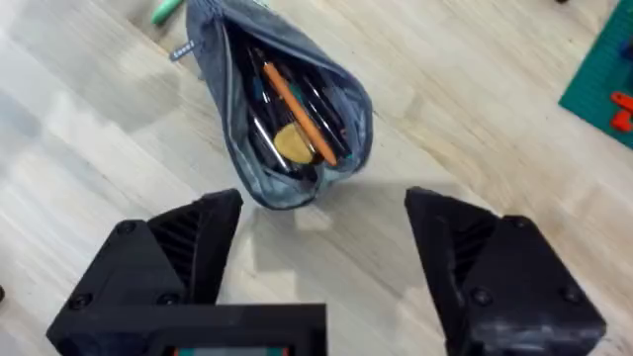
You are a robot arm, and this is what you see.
How far is the orange pen seen at x=296, y=112 beyond pixel x=575, y=304 as seen from the camera?
Options: 439 mm | 238 mm
Answer:
238 mm
How far is pixel x=8, y=311 beyond pixel x=549, y=263 as seen from the camera?
Options: 514 mm | 244 mm
Answer:
244 mm
Estimate how far from the lens pixel x=406, y=114 is.
Options: 378 mm | 186 mm
Answer:
378 mm
Along the viewing direction, how far away is pixel x=321, y=236?
Options: 254 mm | 372 mm | 543 mm | 174 mm
Answer:
372 mm
